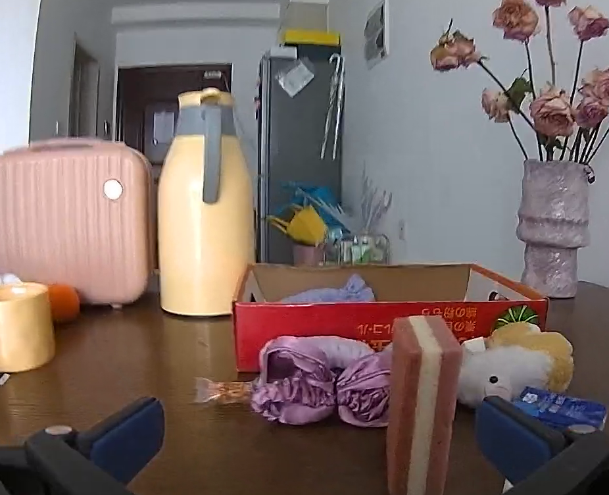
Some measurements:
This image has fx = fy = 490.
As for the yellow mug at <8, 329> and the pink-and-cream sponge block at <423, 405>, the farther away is the yellow mug.
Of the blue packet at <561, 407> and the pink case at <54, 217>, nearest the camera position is the blue packet.
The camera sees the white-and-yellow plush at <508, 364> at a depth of 36.4 centimetres.
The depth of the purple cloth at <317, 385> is 36.0 centimetres.
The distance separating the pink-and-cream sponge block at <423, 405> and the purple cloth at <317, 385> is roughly 12.4 centimetres.
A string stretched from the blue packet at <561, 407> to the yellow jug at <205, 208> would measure 48.3 centimetres.
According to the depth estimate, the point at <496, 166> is 136.4 centimetres from the camera.
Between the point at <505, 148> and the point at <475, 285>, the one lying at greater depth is the point at <505, 148>.
